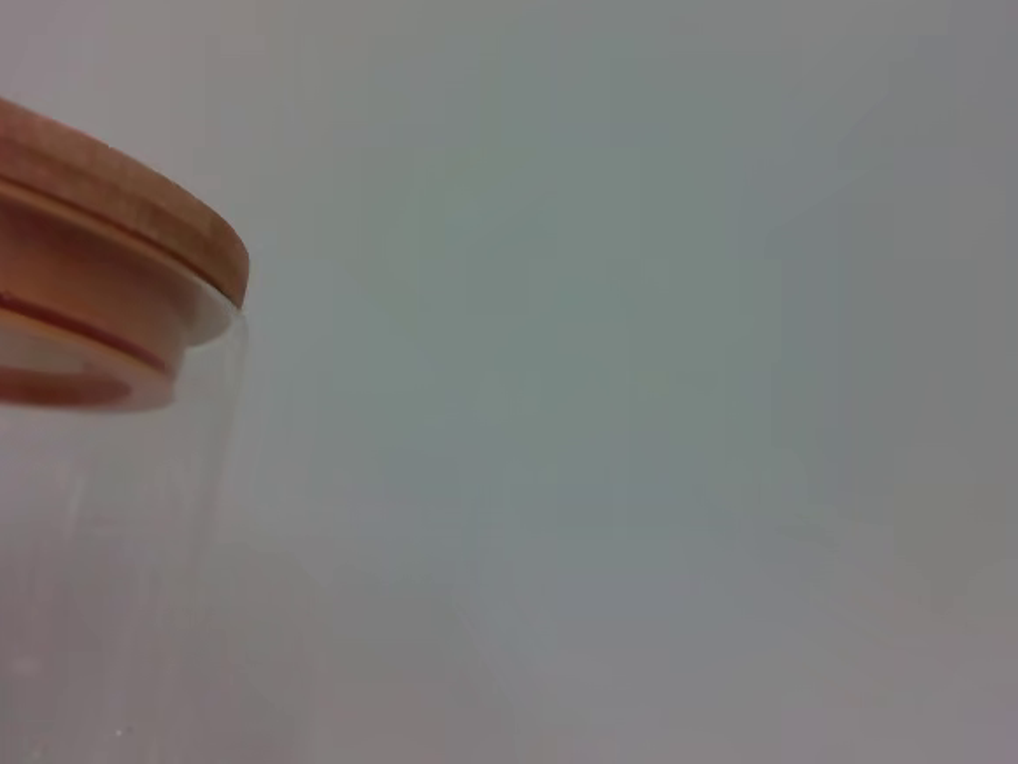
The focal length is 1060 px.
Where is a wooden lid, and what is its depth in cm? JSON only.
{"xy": [44, 155], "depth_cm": 19.0}
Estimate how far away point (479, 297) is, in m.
0.366
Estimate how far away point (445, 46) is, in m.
0.386
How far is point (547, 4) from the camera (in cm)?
38.8
